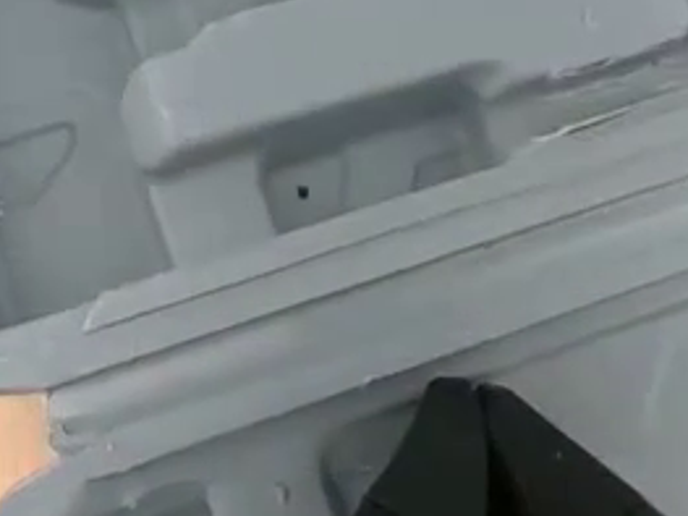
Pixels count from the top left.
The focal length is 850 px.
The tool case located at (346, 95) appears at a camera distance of 0.105 m.
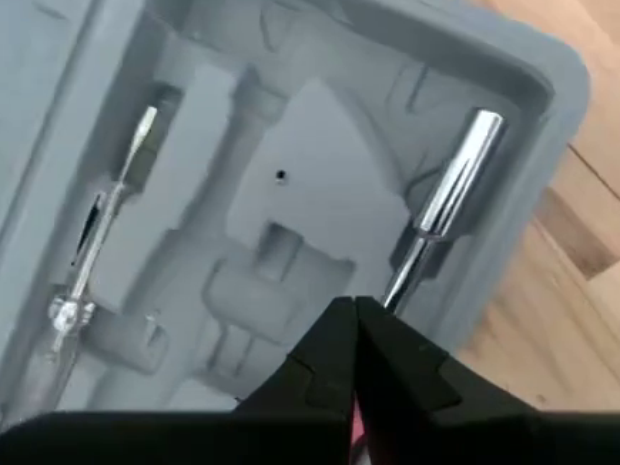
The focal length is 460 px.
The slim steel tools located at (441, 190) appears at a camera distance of 0.117 m.
